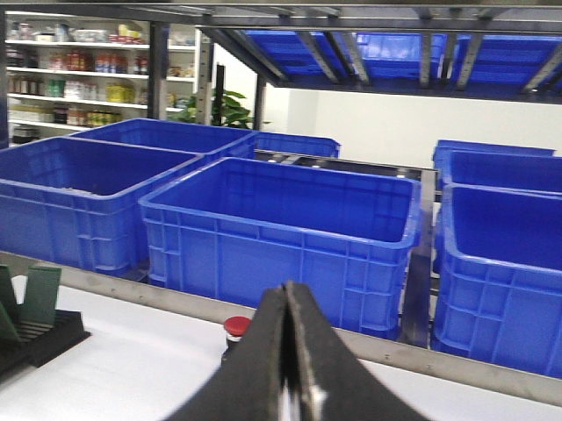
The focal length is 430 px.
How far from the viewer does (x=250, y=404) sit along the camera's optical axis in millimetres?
65

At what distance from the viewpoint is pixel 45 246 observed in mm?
794

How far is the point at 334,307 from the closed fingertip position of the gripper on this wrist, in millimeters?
538

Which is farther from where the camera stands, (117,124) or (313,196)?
(117,124)

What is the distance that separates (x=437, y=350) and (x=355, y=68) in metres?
1.724

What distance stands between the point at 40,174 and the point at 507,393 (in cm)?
105.4

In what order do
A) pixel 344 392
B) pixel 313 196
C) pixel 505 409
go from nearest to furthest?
pixel 344 392, pixel 505 409, pixel 313 196

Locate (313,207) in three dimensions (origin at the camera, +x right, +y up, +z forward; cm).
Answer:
(7.6, -1.5, 91.9)

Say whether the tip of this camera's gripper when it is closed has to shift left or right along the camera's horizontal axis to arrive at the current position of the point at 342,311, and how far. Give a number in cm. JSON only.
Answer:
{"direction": "right", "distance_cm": 9.1}

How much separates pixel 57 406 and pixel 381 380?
15.53 inches

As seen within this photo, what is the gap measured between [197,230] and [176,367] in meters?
0.198

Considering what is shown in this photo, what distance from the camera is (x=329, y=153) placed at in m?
2.295

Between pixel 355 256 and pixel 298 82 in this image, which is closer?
pixel 355 256

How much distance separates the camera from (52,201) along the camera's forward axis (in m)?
0.745

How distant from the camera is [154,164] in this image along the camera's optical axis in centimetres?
101.6

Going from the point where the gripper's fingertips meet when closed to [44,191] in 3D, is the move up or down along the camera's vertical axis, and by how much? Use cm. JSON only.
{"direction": "up", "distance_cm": 4.7}

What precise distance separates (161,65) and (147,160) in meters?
0.674

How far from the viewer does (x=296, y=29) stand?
5.133 feet

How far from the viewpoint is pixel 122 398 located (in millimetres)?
507

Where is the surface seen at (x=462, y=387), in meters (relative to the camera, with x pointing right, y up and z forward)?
(0.242, -0.246, 0.575)

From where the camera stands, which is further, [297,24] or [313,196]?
[297,24]

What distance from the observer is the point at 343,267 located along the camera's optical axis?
23.81 inches

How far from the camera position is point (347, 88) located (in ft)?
8.057

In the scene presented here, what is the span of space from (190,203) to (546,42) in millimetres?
1434

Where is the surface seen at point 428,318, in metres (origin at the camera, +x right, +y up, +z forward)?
(0.228, -0.180, 0.662)

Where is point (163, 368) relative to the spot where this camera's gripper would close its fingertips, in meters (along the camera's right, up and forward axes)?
(-0.153, -0.188, 0.452)

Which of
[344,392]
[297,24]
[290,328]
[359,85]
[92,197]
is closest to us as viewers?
[344,392]
